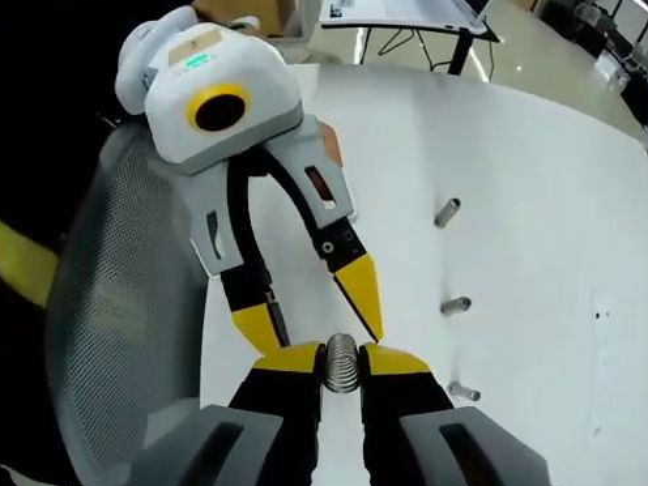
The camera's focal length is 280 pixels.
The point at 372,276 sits 14.2cm from the camera.
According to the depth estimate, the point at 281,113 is 12.2cm from the camera.
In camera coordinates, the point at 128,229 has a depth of 24.4cm.
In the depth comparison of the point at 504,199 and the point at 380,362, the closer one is the point at 380,362.
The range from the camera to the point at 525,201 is 34.1cm.
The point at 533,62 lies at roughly 172.5cm from the camera.
